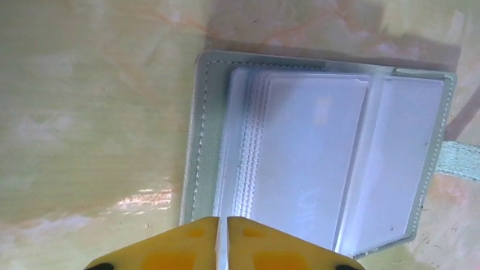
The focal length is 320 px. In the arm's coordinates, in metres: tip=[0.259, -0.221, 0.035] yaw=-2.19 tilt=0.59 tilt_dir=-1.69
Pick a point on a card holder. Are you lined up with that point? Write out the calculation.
Card holder: pixel (317, 154)
Going straight down, the gripper lands at: (190, 181)
Error right in the picture: about 0.048 m
Error up in the picture: about 0.006 m
Picture right, in the arm's axes = (cos(yaw), sin(yaw)) = (cos(-2.19), sin(-2.19)) = (-0.580, -0.814)
Picture up, in the arm's axes = (-sin(yaw), cos(yaw)) = (0.814, -0.580)
Move = error right * picture right + error up * picture up = 0.048 * (-0.580, -0.814) + 0.006 * (0.814, -0.580) = (-0.023, -0.043) m
Goal = tip + move = (0.259, -0.221) + (-0.023, -0.043) = (0.236, -0.264) m
Length of the move = sqrt((-0.023)^2 + (-0.043)^2) = 0.049 m
Lined up (within 0.02 m)? 0.049 >= 0.02, so no
